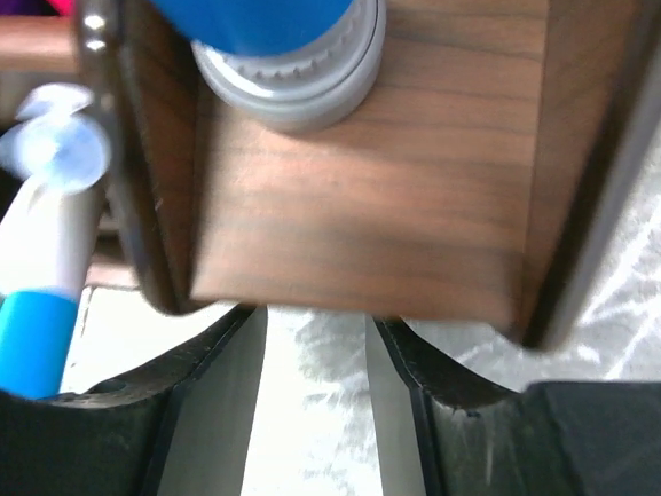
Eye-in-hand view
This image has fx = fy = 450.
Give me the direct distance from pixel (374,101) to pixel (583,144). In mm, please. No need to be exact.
38 millimeters

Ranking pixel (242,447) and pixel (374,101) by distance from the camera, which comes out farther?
Pixel (242,447)

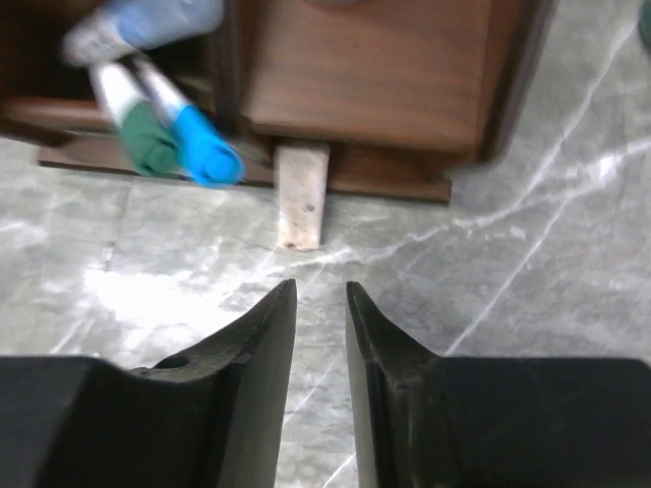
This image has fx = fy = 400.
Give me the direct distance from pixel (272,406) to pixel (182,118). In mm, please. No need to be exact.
79 millimeters

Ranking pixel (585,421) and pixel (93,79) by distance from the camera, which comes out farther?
Pixel (93,79)

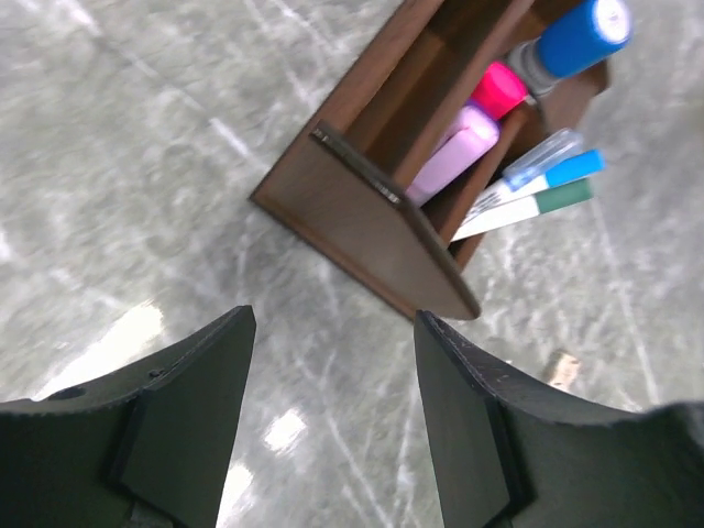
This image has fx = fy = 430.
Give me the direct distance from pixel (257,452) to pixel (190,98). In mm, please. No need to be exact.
233 millimeters

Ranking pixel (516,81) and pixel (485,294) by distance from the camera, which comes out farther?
Pixel (485,294)

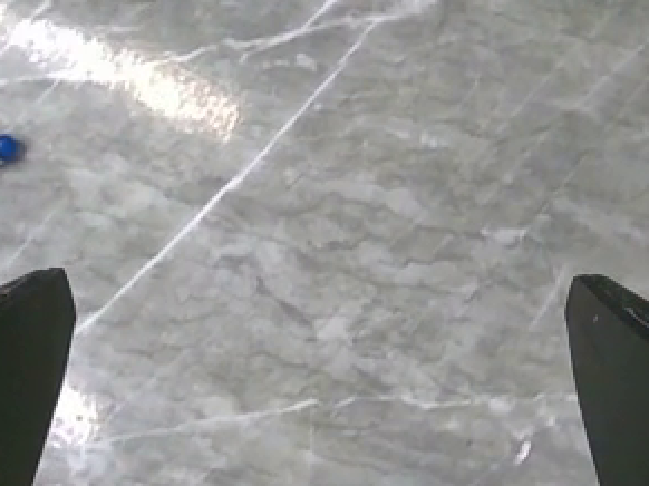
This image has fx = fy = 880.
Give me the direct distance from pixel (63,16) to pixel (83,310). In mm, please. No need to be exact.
119 millimeters

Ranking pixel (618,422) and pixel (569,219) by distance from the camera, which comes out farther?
Pixel (569,219)

